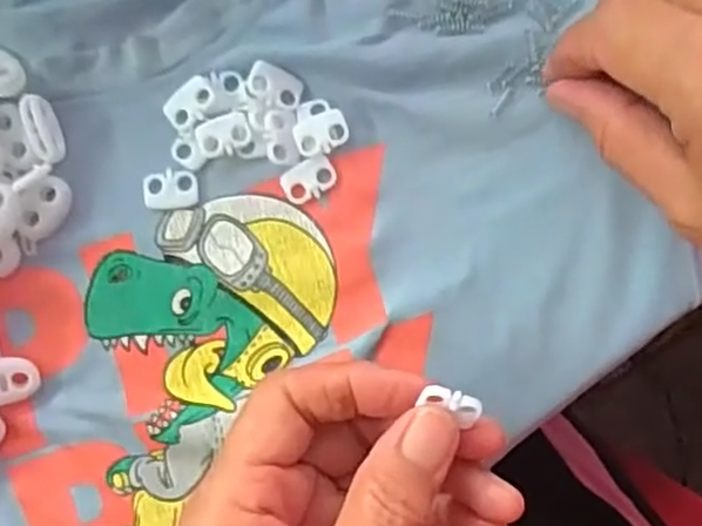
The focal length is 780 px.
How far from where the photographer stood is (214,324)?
27.2 cm

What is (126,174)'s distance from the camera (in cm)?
28.0

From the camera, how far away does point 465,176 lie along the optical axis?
0.894 feet

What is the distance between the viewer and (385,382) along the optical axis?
0.220 meters

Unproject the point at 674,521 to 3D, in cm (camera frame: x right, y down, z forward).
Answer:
(19.0, 15.3, 43.8)

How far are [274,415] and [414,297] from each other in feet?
0.241

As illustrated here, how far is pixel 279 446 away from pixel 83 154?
0.434ft

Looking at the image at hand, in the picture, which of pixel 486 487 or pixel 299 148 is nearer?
pixel 486 487

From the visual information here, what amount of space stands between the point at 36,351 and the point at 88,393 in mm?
23

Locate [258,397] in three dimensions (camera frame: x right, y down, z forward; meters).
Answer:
(-0.026, 0.039, 0.221)

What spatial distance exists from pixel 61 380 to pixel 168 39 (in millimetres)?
123

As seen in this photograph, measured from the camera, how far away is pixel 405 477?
0.683 ft

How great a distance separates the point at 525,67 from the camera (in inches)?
10.81

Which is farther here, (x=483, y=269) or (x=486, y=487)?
(x=483, y=269)

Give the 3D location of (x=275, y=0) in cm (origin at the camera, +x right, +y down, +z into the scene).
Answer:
(-2.5, -8.7, 27.7)

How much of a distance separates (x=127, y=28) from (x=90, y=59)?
1.6 cm

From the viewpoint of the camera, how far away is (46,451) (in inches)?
10.52

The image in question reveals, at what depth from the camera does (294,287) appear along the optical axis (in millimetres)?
269

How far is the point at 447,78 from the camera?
0.902 feet

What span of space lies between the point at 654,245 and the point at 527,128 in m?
0.059
